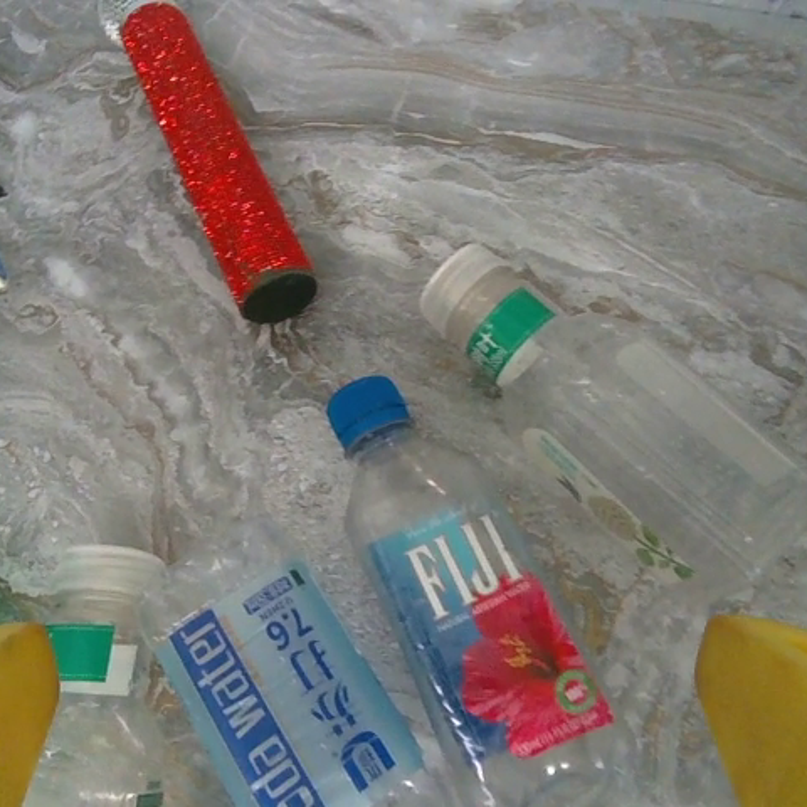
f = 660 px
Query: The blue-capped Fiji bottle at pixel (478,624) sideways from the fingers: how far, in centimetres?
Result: right: 3.4
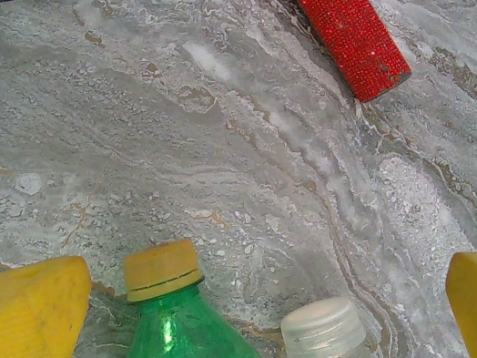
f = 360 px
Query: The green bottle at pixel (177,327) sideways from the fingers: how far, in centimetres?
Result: left: 3.4
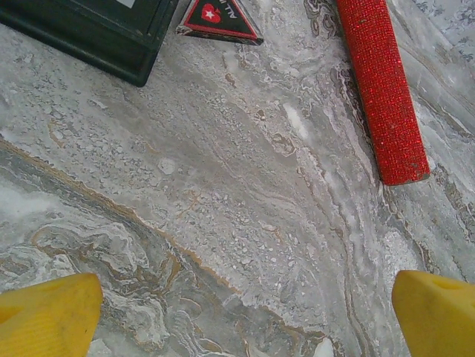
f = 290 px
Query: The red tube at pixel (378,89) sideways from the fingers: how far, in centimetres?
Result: right: 11.7
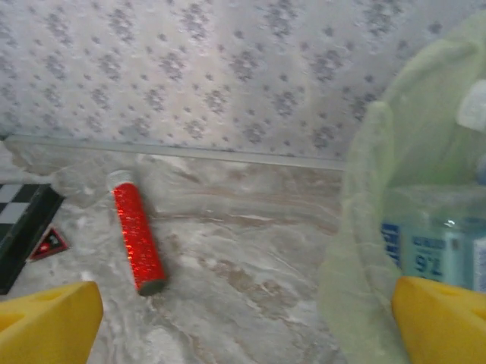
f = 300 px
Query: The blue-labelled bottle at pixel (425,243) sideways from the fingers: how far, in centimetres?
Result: right: 11.2
